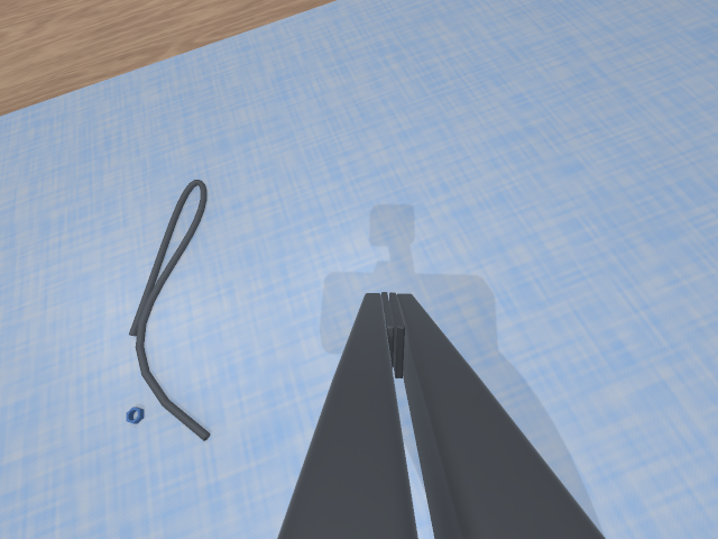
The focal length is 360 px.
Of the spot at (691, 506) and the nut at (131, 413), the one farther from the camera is the nut at (131, 413).
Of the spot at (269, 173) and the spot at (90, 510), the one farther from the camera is the spot at (269, 173).
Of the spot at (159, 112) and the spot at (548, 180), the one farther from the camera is the spot at (159, 112).
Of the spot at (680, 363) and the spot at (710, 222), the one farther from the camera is the spot at (710, 222).
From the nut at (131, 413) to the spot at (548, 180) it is 0.360m.
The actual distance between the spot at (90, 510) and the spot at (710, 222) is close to 0.469m.
